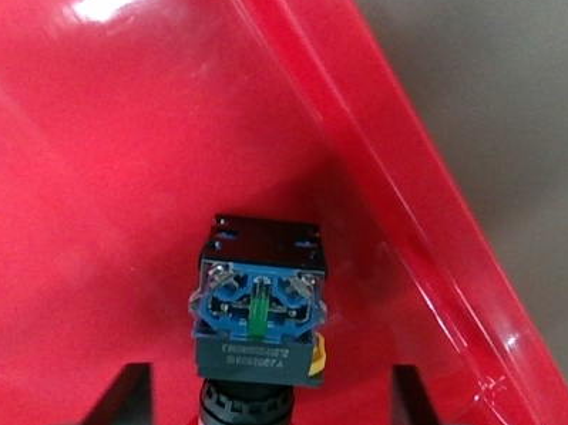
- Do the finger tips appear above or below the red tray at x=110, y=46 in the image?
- Below.
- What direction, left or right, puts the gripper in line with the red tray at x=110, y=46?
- Left.
